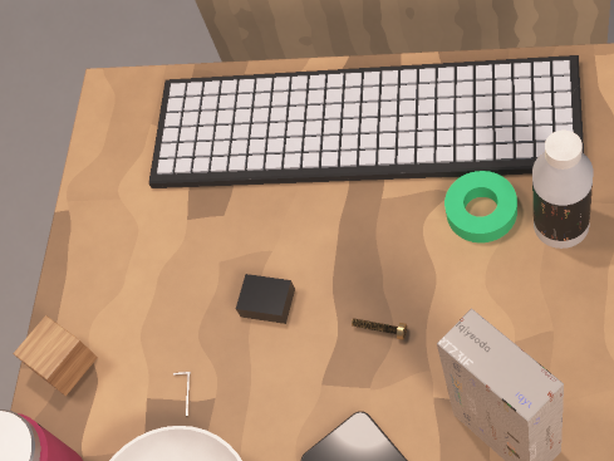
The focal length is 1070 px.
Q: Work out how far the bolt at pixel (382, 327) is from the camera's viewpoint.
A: I'd estimate 972 millimeters.
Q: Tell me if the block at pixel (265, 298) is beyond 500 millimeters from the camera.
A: Yes
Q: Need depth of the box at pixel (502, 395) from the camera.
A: Around 757 millimeters.
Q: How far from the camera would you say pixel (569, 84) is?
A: It's 1046 millimeters away.
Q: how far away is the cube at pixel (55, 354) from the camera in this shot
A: Maybe 983 millimeters.
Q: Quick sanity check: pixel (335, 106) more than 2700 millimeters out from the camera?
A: No
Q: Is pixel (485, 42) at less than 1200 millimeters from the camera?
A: No
